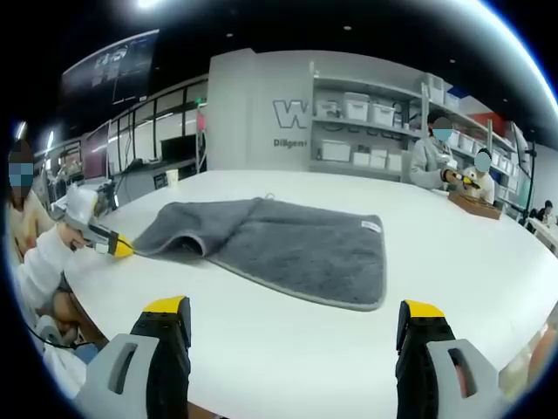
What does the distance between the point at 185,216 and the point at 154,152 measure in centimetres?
444.2

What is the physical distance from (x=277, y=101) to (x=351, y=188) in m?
2.330

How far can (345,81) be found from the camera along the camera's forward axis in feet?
5.651

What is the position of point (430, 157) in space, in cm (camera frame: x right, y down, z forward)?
(103.4, -44.2, 100.8)

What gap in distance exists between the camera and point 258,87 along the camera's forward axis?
231.5 centimetres

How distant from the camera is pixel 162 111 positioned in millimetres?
2960

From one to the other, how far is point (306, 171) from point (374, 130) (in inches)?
50.19

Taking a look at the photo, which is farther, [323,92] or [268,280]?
[323,92]

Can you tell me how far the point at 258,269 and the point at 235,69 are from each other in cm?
312.8

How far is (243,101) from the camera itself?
2350 mm

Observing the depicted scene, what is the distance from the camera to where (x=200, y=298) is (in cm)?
22.2

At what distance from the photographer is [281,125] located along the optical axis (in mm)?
2555

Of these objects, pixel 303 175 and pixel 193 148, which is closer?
pixel 303 175

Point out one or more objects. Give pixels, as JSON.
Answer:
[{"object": "wooden tray", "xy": [476, 203]}]

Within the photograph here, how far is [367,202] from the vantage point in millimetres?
635

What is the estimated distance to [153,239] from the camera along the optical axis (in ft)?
1.114

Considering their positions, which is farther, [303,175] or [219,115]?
[219,115]

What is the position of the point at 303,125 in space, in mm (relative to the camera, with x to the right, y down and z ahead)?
(216, -1390, 2519)
